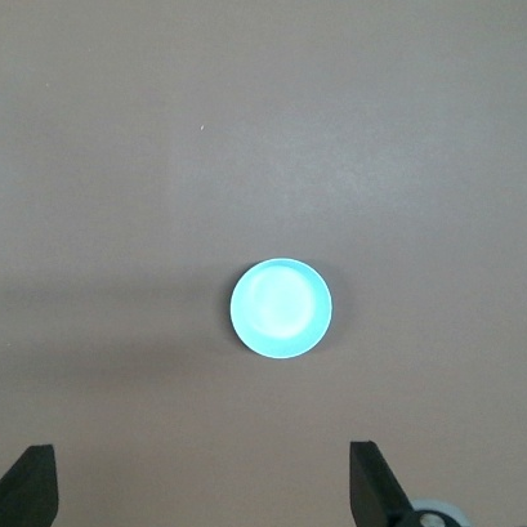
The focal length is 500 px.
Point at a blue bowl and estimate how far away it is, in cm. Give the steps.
Location: (282, 308)
Edge pixels: (229, 308), (333, 308)
Size in pixels = 333 − 229 = 104 px
Real size ≈ 12.3 cm
Depth = focal length × real size ÷ size in pixels = 500 × 12.3 ÷ 104 = 59.1 cm
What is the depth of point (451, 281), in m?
0.615
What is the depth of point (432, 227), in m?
0.609
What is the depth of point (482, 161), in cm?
60.0
